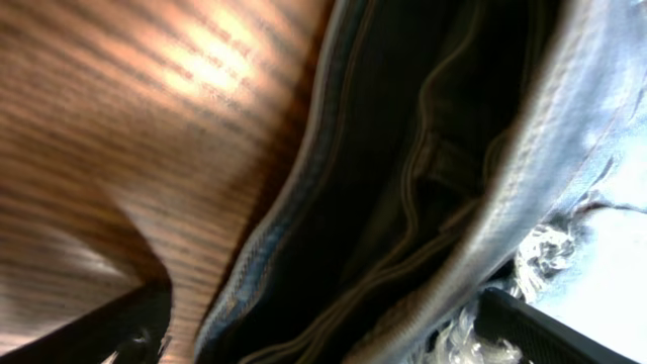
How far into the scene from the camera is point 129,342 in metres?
0.078

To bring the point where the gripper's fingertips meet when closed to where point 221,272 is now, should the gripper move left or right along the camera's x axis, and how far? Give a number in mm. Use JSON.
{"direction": "left", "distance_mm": 31}

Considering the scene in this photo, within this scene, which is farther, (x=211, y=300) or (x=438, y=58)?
(x=211, y=300)

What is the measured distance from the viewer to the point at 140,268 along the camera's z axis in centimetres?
9.1

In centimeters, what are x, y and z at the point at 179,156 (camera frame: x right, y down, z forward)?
(-3.7, -0.7, 8.4)

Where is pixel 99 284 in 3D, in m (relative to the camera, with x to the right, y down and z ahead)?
(-0.061, 0.028, 0.088)

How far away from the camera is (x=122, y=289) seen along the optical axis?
91 millimetres

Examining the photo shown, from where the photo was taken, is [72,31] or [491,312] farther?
[491,312]

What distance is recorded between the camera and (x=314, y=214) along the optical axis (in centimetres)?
9.5

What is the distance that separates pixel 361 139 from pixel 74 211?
0.239ft

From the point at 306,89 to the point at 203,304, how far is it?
0.241 feet

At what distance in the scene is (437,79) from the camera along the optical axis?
0.084m

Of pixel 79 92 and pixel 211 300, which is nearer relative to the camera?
pixel 79 92

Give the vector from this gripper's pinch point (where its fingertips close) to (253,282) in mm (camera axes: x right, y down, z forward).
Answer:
(-21, -3, 5)

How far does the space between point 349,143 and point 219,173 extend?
3.6cm

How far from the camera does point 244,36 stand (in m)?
0.077

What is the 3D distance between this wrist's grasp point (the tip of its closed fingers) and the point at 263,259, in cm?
2.1

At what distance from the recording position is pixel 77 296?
0.087m

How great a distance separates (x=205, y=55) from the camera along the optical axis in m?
0.075

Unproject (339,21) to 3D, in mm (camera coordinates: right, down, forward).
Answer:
(3, -36, 73)

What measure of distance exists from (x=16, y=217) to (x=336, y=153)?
7.6cm

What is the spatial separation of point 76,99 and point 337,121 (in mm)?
59

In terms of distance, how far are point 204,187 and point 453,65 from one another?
0.072m

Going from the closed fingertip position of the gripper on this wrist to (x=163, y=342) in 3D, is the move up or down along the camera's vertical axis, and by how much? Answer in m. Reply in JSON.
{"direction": "down", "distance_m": 0.017}

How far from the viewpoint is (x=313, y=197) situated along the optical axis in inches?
3.63
